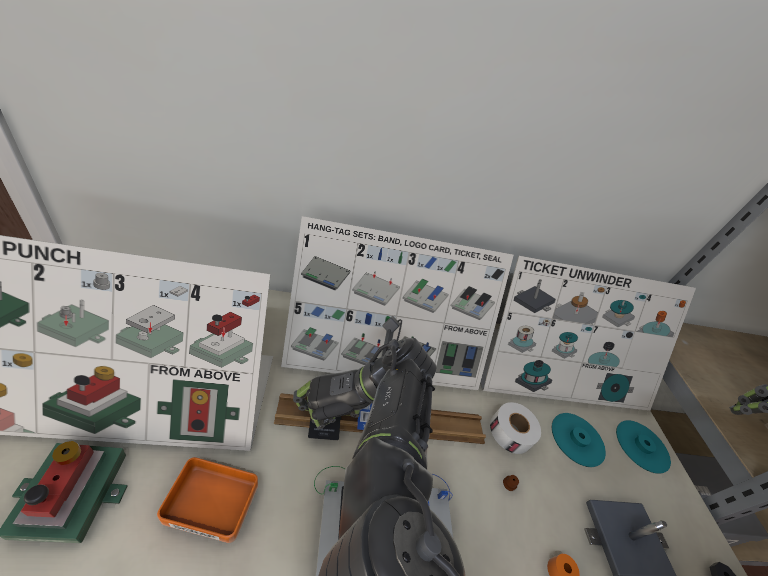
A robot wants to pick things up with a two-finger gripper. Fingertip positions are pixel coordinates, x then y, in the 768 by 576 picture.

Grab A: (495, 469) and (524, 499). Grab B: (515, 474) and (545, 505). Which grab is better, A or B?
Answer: A

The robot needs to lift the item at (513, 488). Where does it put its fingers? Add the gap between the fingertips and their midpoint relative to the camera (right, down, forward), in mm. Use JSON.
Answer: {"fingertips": [[500, 493], [518, 474]], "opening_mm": 58, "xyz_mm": [226, 353, 655]}

